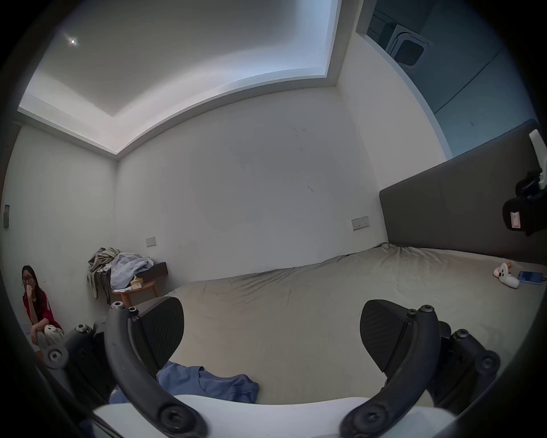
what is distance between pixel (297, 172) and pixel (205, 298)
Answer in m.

Approx. 1.24 metres.

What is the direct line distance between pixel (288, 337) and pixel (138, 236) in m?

Approx. 1.99 metres.

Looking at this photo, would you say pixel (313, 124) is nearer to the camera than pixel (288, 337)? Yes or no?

No.

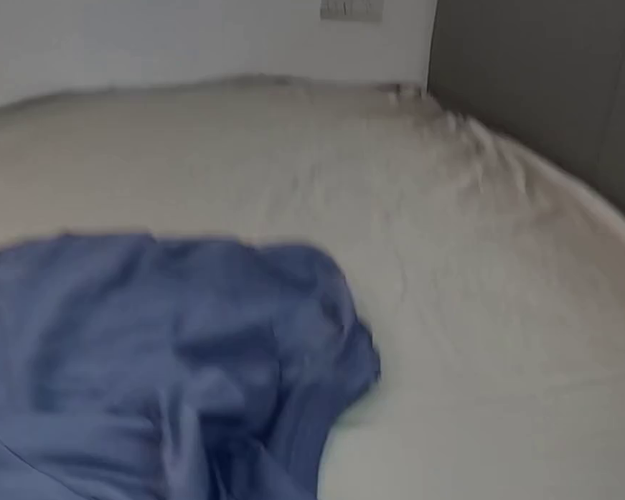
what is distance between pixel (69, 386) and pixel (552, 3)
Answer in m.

Approx. 0.88 metres.

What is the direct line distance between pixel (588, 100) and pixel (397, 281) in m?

Approx. 0.49 metres.

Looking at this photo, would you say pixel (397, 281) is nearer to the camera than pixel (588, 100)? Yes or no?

Yes.

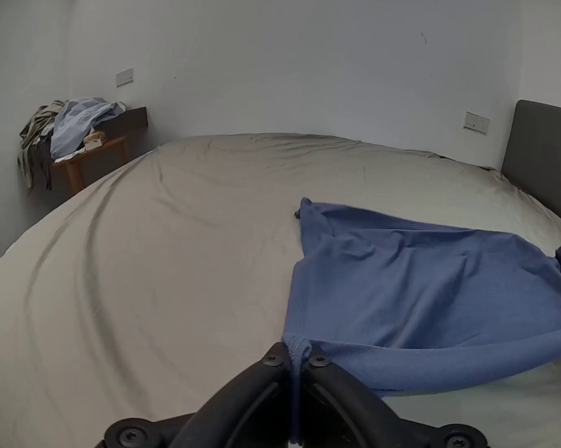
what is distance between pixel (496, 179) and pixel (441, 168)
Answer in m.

Approx. 0.39 metres.

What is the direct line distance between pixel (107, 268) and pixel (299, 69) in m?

Approx. 1.16 metres.

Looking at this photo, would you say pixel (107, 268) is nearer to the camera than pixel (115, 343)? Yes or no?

No.

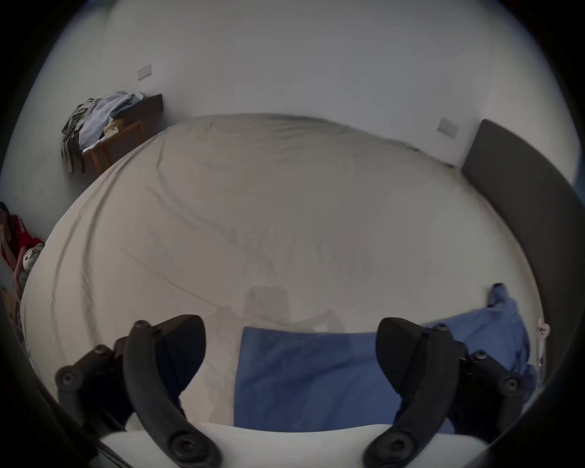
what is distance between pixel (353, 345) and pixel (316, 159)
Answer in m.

Approx. 0.45 metres.

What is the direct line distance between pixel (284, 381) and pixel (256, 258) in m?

Approx. 0.15 metres.

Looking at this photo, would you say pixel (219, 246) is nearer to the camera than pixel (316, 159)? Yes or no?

Yes.

